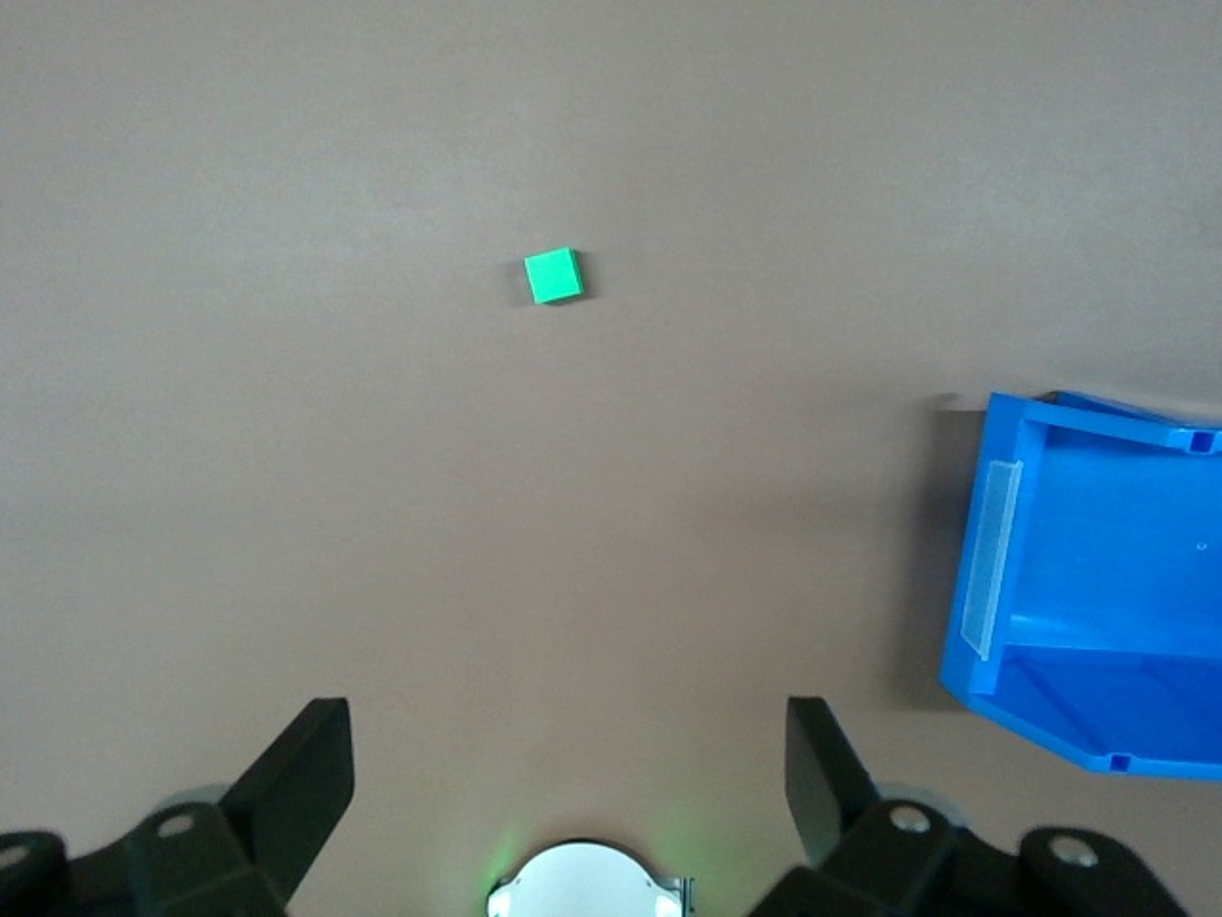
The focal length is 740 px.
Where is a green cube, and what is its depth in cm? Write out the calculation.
Pixel: (554, 272)
Edge pixels: (528, 282), (578, 269)
Span in pixels = √((578 - 528)² + (282 - 269)²) = 52 px
Actual span ≈ 3.9 cm
Depth = focal length × actual span / span in pixels = 740 × 3.9 / 52 = 55.5 cm
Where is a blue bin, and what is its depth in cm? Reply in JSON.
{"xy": [1083, 639], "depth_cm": 62.5}
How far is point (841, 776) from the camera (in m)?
0.118
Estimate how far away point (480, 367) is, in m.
0.597
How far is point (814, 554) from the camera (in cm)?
61.9
